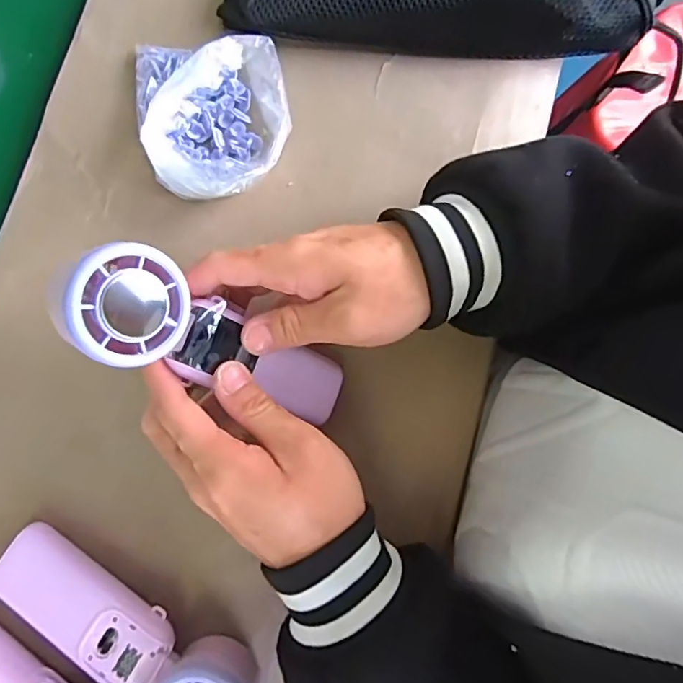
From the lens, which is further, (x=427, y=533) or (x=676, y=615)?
(x=427, y=533)

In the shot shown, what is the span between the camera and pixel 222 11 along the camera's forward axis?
1.165 ft

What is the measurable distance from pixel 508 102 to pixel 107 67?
28.5 cm

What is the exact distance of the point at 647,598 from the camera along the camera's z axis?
201 mm

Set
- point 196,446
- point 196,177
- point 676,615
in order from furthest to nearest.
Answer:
point 196,177 > point 196,446 > point 676,615

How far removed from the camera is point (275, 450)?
25.9 centimetres

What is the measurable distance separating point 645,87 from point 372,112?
220 mm

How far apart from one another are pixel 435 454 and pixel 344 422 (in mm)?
63

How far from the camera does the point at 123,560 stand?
0.312 m

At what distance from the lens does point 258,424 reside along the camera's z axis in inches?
10.36

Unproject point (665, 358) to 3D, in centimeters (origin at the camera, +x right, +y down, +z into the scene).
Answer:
(13.0, 0.6, 23.7)

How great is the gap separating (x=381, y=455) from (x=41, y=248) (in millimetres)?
255

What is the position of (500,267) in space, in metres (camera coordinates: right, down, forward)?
(0.075, -0.037, 0.270)

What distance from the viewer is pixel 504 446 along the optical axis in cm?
33.1

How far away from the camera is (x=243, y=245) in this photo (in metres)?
0.357

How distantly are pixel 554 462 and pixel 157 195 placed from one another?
286 millimetres

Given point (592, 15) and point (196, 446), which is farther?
point (592, 15)

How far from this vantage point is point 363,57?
1.232 ft

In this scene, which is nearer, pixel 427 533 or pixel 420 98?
pixel 427 533

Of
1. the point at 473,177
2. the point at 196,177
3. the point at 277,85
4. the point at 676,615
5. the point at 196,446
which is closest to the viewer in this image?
the point at 676,615

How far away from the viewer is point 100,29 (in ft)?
1.177

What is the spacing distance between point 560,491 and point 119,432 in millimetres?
244

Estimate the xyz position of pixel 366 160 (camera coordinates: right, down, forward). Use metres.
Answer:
(0.016, -0.125, 0.368)
